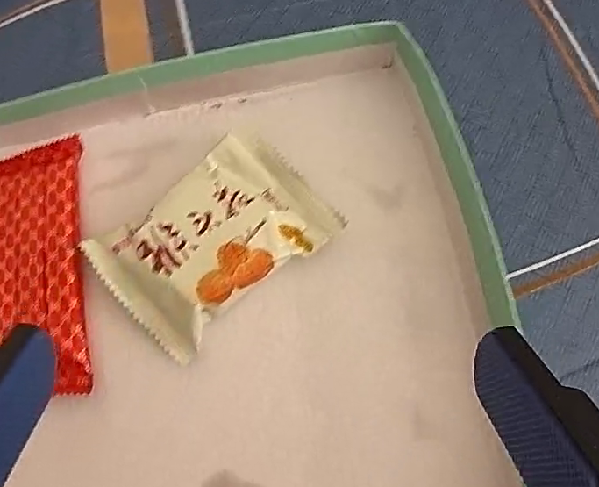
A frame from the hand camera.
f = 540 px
[request] How far back from the lens is pixel (156, 146)? Tell me briefly.
[reply] About 9.6 inches from the camera.
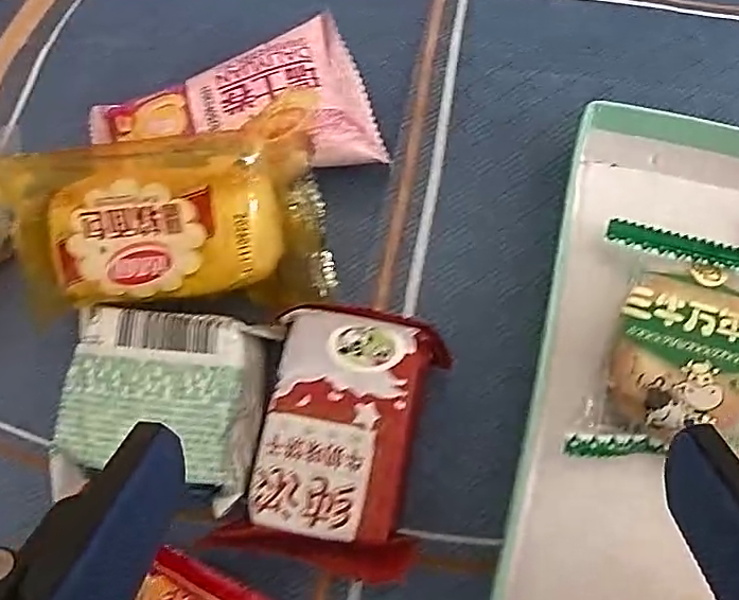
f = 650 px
[request] How far back from the lens is pixel (178, 242)? Tell me briefly.
[reply] About 7.1 inches from the camera.
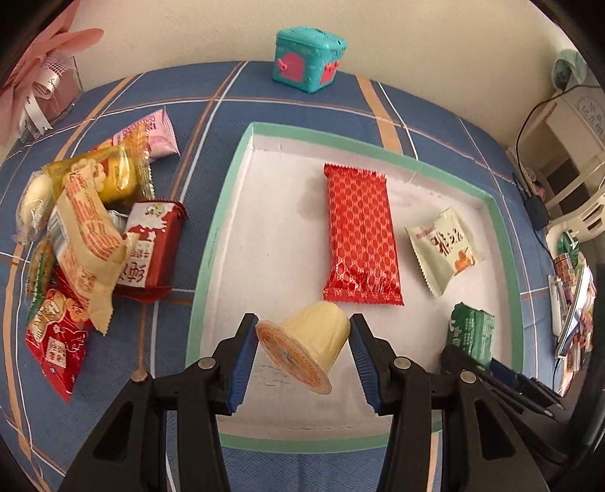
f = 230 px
[request] How far back from the lens is pixel (284, 217)? Tell me briefly.
[reply] About 6.9 inches from the camera.
